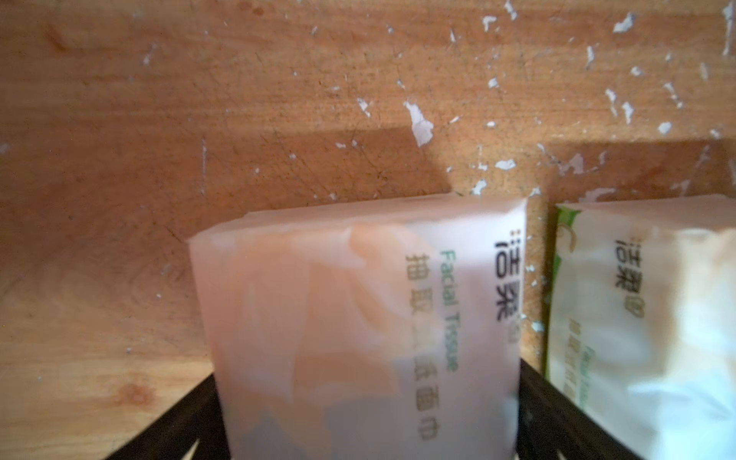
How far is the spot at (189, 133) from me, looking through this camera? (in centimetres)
10.4 centimetres
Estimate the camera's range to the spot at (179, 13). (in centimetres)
9.8 centimetres
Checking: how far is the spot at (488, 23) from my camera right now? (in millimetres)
108 millimetres
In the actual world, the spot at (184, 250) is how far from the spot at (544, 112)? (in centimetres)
16.9 centimetres
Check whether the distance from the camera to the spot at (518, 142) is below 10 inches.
yes
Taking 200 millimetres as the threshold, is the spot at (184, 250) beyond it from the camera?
no
